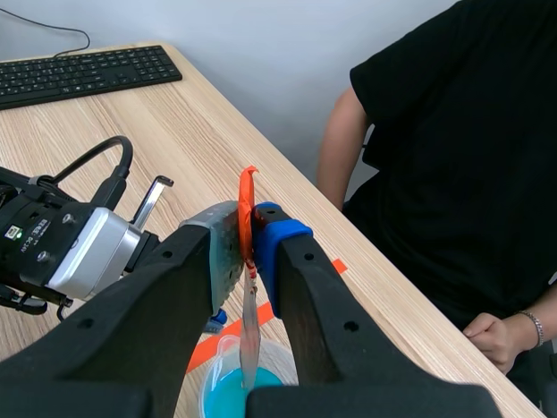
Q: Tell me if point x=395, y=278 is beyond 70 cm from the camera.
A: No
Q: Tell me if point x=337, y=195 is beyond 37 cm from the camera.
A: Yes
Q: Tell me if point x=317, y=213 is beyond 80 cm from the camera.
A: No
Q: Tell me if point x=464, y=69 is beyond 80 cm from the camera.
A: No
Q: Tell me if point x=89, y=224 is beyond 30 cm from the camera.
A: No
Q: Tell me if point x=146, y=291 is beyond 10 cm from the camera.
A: No
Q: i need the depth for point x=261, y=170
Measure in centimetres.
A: 57.8 cm
